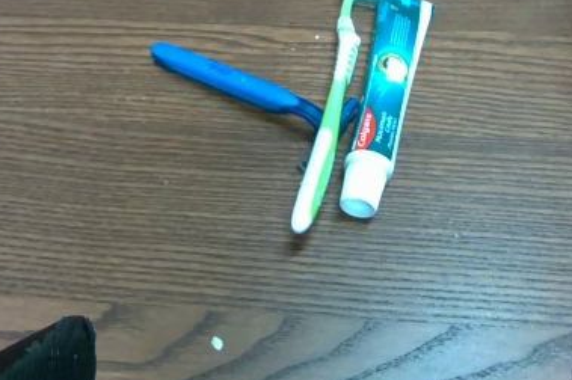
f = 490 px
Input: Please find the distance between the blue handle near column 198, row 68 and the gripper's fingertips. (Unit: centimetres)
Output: 18.3 centimeters.
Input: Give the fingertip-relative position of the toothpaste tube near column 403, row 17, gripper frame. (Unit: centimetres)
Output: Right by 3.4 centimeters, up by 3.0 centimeters and forward by 19.7 centimeters.
